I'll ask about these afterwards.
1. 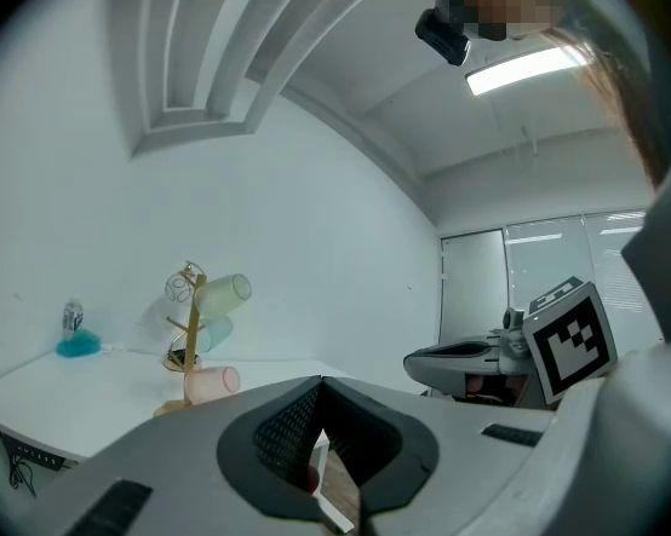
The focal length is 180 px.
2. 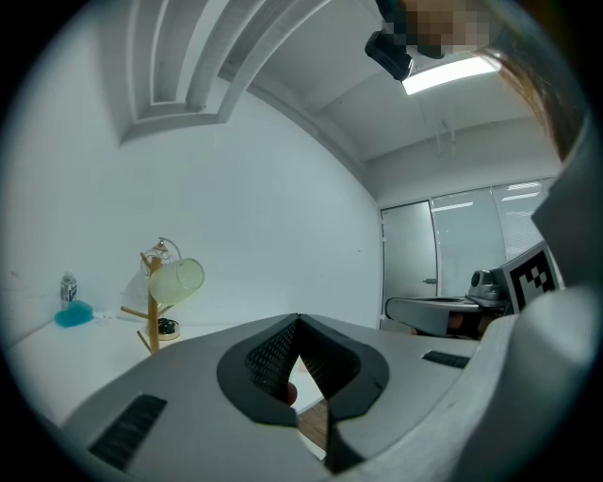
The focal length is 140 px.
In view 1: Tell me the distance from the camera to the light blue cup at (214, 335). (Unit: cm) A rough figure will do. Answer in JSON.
{"value_cm": 34}
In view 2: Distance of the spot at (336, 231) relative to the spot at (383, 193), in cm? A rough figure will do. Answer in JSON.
{"value_cm": 187}
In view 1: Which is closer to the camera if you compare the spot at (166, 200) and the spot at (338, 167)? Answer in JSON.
{"value": "spot at (166, 200)"}
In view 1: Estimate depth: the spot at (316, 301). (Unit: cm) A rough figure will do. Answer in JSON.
{"value_cm": 106}
